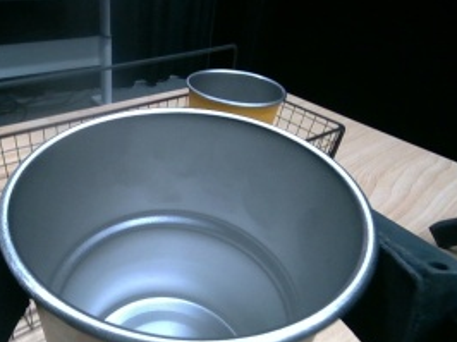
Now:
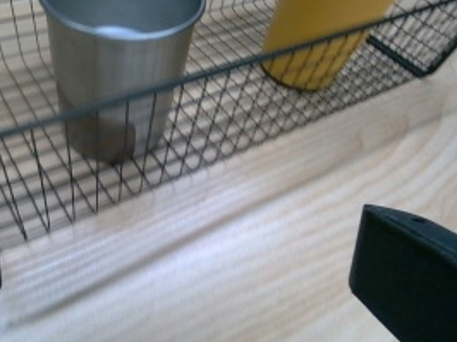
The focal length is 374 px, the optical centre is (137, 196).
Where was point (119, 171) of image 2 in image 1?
hidden
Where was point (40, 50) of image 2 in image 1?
hidden
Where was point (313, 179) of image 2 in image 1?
hidden
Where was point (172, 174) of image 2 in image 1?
hidden
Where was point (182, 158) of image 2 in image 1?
hidden
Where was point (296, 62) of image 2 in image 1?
hidden
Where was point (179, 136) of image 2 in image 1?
hidden
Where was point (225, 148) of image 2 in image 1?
hidden
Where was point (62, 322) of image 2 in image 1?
out of view
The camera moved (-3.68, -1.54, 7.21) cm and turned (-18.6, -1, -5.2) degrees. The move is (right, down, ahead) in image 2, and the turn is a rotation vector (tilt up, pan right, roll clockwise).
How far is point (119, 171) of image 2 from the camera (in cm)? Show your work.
In image 1: hidden, so can't triangulate
Depth ≈ 22.1 cm
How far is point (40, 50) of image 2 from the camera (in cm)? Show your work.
In image 1: hidden, so can't triangulate
Depth ≈ 27.8 cm
